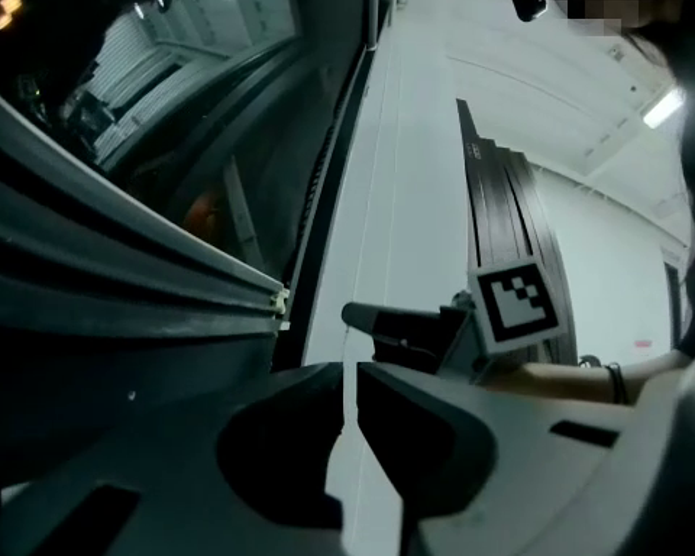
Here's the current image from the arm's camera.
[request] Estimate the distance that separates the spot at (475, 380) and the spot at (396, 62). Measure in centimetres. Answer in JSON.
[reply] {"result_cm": 82.6}
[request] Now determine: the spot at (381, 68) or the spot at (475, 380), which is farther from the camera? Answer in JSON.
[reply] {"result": "spot at (381, 68)"}
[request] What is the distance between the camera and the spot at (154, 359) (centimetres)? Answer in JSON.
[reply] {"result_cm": 10.7}
